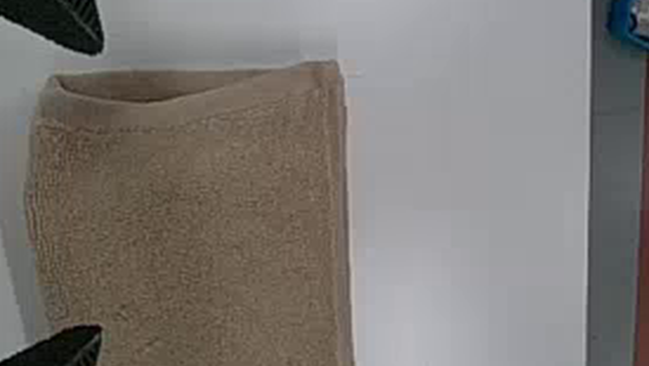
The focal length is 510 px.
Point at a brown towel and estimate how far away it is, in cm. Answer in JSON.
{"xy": [189, 216], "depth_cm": 26.6}
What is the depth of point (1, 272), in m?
0.229
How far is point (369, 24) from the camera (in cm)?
30.1
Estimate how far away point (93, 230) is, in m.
0.243
